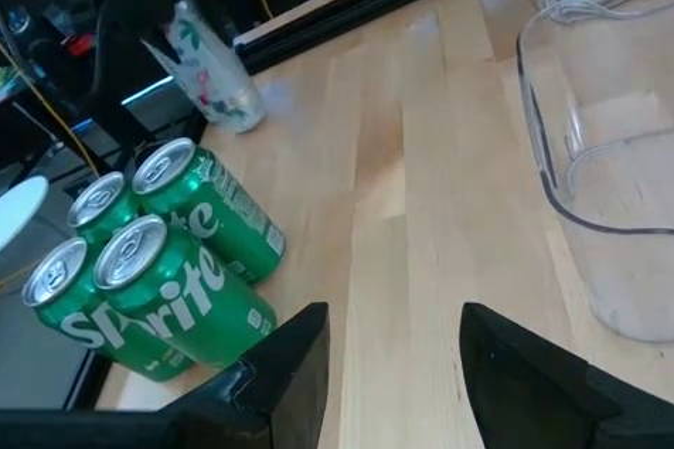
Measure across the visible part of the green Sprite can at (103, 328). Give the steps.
Physical span ~ 11.5 cm
Edge pixels: (44, 259), (147, 378)
Span in the image = sqrt((147 - 44)**2 + (378 - 259)**2) = 157 px
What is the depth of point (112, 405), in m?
0.38
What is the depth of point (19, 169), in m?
4.30
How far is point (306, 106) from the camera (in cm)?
53.9
